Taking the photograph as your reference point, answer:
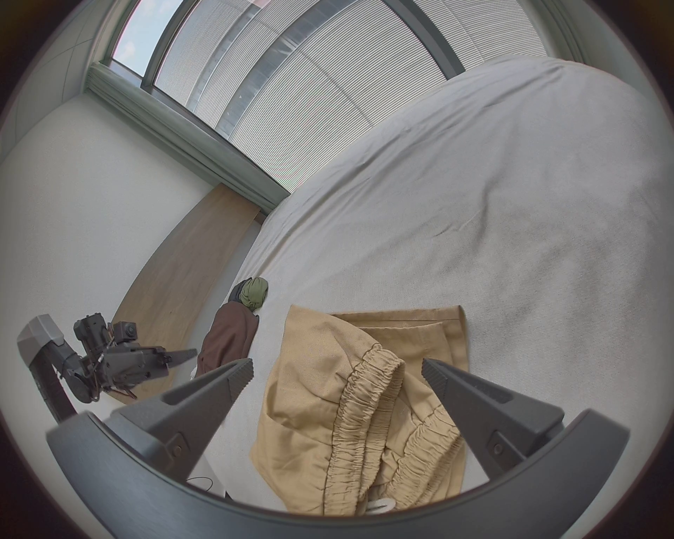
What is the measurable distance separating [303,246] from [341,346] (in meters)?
0.376

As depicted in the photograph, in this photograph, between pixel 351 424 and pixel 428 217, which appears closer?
pixel 351 424

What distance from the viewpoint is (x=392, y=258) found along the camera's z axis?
24.6 cm

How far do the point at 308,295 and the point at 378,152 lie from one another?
49.3 cm

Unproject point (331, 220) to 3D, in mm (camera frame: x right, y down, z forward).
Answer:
(-14, -129, 463)

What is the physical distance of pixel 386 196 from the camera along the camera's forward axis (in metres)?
0.340

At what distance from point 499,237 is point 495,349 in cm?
11.1

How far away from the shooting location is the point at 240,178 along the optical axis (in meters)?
1.137

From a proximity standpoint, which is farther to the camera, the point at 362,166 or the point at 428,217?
the point at 362,166

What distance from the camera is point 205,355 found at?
1.440ft

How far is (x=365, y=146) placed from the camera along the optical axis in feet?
2.182

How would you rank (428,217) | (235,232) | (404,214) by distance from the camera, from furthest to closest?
1. (235,232)
2. (404,214)
3. (428,217)

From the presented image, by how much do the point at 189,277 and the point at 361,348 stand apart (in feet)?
3.565

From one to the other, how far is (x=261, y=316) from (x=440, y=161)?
54.8 cm

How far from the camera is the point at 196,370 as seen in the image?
0.443 m

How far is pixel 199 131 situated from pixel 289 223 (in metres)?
1.048

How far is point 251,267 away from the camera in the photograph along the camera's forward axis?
0.814 m

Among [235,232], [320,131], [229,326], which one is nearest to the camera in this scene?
[229,326]

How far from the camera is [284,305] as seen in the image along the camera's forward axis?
398 mm

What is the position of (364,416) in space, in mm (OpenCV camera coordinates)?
(22, 114, 118)

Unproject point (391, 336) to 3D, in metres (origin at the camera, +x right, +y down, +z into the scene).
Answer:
(0.057, 0.068, 0.177)

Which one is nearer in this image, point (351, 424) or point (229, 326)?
point (351, 424)

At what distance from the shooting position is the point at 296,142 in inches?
41.25
